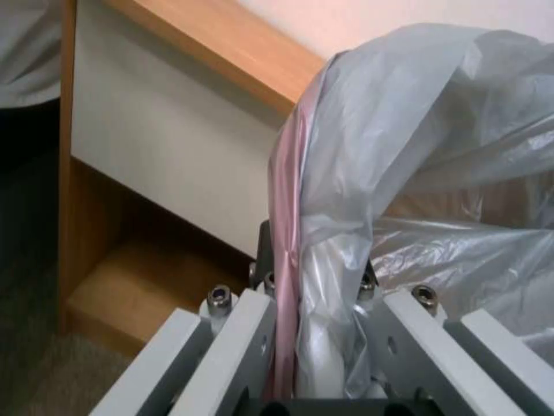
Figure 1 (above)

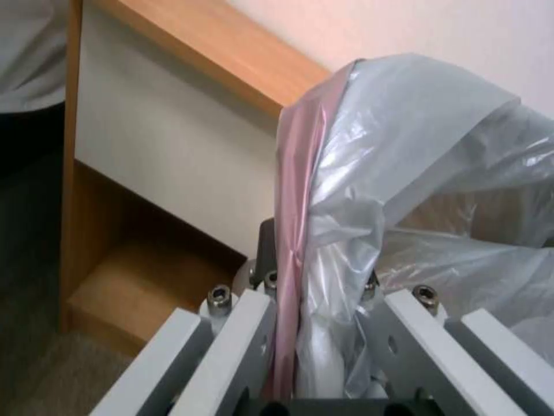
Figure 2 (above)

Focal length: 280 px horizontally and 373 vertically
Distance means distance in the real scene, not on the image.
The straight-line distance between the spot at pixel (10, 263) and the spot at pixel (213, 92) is 487 millimetres.
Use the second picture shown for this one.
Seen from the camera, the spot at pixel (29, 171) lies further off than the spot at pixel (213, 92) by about 170 millimetres.
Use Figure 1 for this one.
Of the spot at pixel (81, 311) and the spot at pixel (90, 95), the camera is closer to the spot at pixel (90, 95).
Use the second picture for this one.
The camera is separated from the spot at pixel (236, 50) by 339 millimetres.
